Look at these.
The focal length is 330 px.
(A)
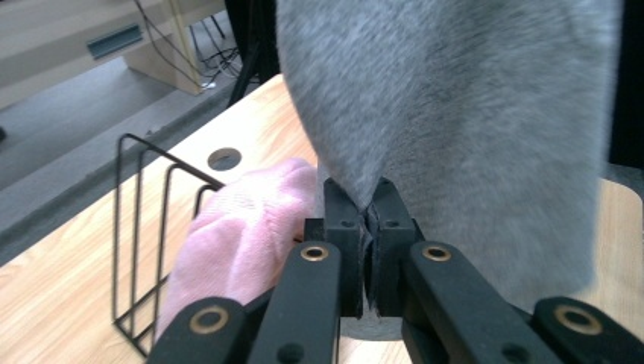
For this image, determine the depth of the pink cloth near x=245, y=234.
approx. 6.1 inches

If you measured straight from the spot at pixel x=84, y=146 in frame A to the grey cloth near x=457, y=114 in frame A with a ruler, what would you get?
approx. 64.8 inches

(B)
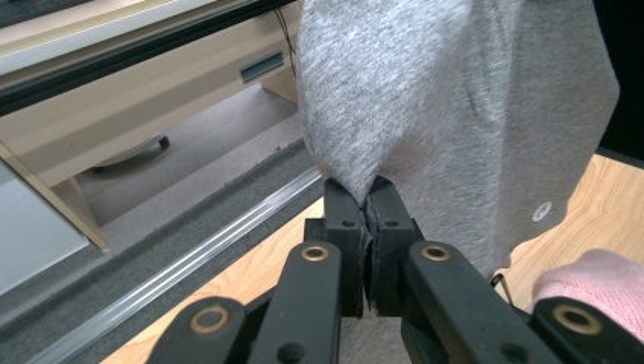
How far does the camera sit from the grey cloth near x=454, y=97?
approx. 4.3 inches

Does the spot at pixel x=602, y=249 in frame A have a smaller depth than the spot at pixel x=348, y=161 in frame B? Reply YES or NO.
NO

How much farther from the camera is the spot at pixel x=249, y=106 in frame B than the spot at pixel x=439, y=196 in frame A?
68.9 inches

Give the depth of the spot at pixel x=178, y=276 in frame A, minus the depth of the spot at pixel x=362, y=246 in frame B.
3.5 inches

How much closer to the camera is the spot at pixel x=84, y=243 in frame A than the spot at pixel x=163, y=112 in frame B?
32.1 inches

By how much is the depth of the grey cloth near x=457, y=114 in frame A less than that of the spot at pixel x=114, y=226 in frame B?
48.1 inches

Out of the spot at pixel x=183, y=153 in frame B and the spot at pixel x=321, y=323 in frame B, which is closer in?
the spot at pixel x=321, y=323 in frame B

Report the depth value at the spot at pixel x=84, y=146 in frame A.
approx. 54.2 inches

